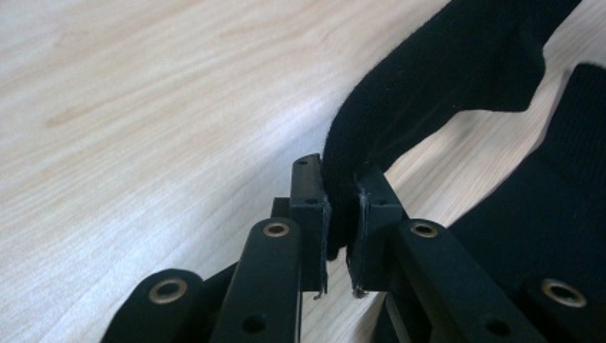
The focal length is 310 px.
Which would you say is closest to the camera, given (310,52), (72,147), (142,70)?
(72,147)

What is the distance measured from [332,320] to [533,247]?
0.115 metres

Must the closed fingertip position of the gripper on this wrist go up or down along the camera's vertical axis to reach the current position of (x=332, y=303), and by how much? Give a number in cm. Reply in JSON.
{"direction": "down", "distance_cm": 5.4}

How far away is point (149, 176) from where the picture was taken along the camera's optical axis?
0.537 ft

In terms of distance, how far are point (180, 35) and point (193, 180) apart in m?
0.113

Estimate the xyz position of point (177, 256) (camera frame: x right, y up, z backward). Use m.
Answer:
(-0.059, -0.040, -0.147)

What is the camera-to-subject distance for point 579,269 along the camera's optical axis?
0.522 ft

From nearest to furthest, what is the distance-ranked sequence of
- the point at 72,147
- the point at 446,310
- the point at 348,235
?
the point at 446,310 → the point at 348,235 → the point at 72,147

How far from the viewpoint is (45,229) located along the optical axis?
0.147 metres

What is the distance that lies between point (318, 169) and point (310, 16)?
0.592 feet

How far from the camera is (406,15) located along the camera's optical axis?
9.71 inches

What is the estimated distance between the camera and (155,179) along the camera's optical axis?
163 mm

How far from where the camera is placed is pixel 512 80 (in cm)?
16.1

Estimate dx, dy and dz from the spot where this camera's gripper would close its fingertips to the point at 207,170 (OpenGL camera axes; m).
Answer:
(-0.061, 0.008, -0.055)

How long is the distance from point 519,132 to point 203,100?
0.667ft

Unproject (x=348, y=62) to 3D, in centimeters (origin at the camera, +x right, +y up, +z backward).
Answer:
(3.1, 7.6, -21.6)

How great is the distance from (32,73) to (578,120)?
0.350 meters

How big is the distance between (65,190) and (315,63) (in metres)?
0.164

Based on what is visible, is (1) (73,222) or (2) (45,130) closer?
(1) (73,222)

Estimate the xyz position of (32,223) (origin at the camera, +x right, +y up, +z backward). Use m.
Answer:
(-0.130, -0.025, -0.147)

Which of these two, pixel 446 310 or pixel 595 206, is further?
pixel 595 206

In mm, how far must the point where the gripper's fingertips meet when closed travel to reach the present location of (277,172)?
63

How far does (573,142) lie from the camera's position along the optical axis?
0.647ft

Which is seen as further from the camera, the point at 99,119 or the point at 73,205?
the point at 99,119

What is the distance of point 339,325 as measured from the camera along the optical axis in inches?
5.49

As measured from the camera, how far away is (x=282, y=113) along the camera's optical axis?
7.49 inches

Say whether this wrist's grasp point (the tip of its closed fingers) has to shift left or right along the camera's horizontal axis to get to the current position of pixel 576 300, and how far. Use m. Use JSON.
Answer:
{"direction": "right", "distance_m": 0.039}
